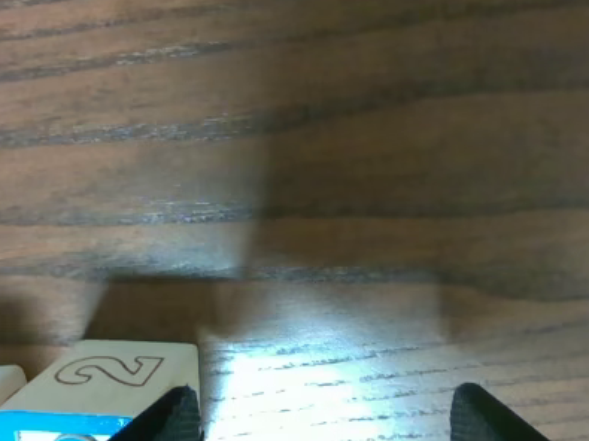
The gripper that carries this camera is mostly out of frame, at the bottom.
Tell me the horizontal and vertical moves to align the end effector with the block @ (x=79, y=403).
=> Left: 4.5 centimeters; up: 0.7 centimeters
